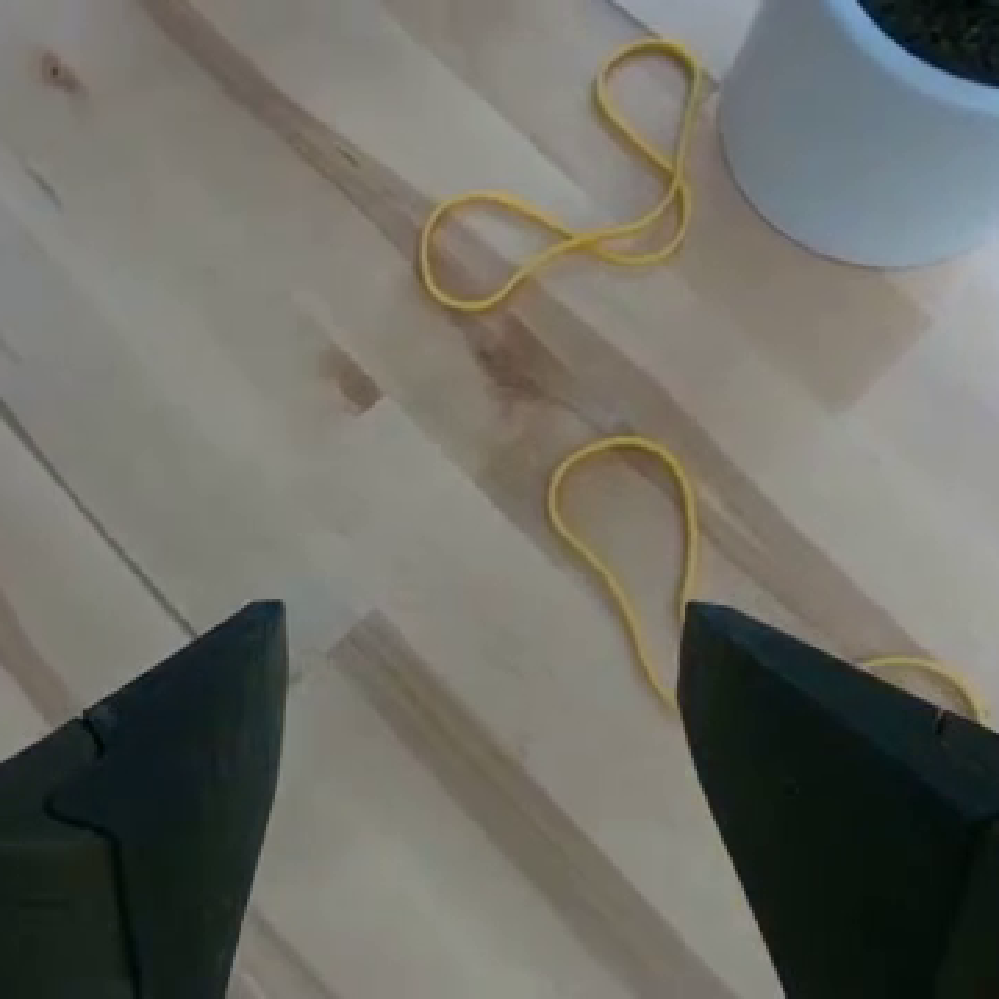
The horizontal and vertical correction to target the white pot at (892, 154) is eleven centimetres to the right and six centimetres up.
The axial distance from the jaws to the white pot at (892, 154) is fourteen centimetres.
